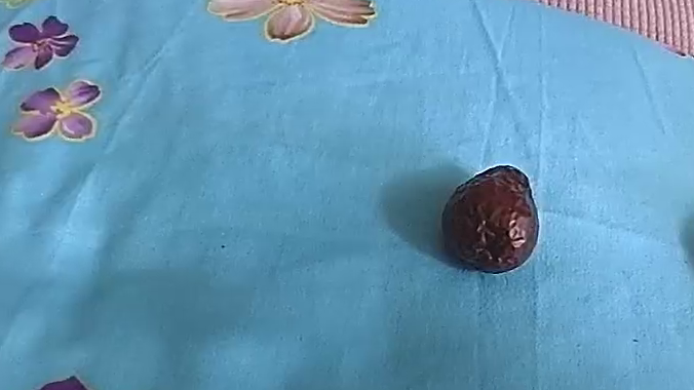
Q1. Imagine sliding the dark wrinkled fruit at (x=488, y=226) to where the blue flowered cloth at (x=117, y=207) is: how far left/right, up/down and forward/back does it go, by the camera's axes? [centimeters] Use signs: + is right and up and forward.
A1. [-13, 1, 1]

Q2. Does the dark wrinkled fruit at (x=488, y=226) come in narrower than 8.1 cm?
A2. Yes.

